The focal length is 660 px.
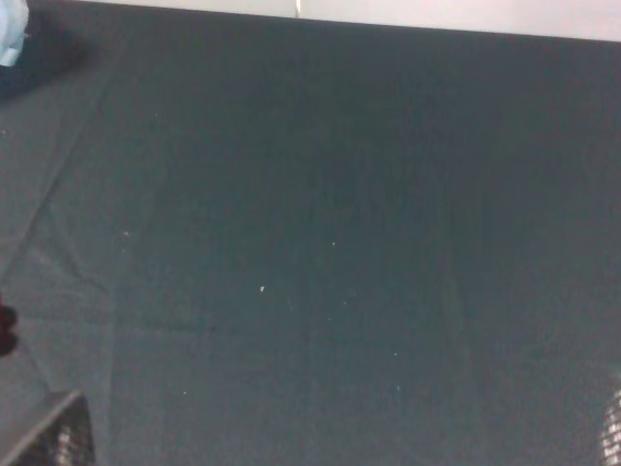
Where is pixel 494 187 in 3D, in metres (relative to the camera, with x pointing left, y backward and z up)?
(-0.142, -0.512, 0.035)

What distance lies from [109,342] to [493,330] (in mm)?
244

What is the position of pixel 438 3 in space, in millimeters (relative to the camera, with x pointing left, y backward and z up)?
(-121, -635, 217)

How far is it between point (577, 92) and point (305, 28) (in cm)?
26.1

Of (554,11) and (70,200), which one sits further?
(554,11)

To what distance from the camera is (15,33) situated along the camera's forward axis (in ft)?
1.909

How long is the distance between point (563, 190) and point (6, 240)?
412 mm

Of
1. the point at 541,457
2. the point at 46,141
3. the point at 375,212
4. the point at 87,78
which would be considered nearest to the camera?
the point at 541,457

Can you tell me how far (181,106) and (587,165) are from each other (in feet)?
1.111

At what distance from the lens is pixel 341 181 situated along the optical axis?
20.34 inches

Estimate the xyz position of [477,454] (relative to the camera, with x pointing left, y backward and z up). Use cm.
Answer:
(-9.4, -37.4, -12.5)

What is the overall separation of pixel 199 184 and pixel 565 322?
282 mm

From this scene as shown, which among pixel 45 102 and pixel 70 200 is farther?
pixel 45 102

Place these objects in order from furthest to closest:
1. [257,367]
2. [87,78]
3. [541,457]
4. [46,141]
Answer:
[87,78], [46,141], [257,367], [541,457]

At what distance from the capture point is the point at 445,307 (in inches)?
17.27

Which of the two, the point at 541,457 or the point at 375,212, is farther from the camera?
the point at 375,212

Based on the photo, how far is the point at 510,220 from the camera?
489 mm

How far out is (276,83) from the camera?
0.599m

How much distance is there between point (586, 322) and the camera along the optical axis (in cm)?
43.1

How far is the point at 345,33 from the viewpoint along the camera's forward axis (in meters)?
0.651

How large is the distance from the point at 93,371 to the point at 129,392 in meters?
0.028

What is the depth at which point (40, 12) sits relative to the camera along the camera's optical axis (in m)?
0.669

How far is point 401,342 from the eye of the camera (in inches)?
16.55
